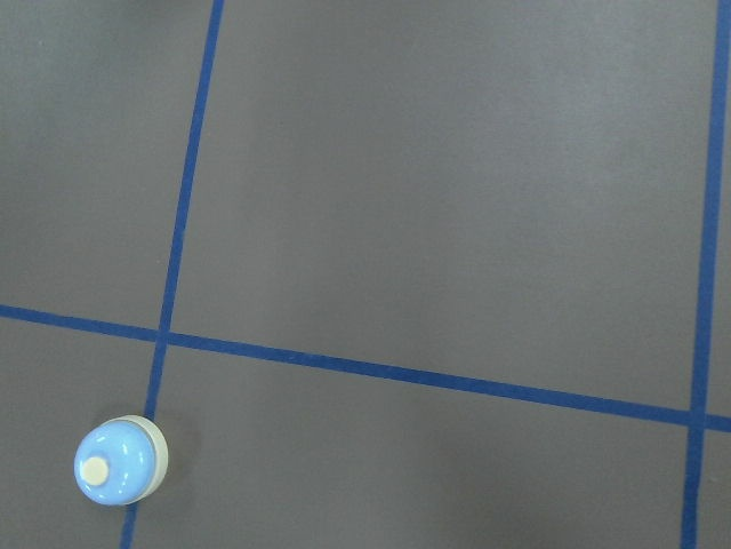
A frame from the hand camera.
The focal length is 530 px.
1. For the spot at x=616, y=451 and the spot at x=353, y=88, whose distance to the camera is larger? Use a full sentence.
When the spot at x=616, y=451 and the spot at x=353, y=88 are compared by camera distance, the farther is the spot at x=353, y=88.
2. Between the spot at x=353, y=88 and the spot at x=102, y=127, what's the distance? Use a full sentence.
From the spot at x=353, y=88 to the spot at x=102, y=127 it is 21.7cm.
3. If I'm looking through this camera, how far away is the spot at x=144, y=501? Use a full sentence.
From where the picture was taken, the spot at x=144, y=501 is about 39.9cm away.
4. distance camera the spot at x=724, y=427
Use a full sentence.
The estimated depth of the spot at x=724, y=427 from the camera is 34.7cm.
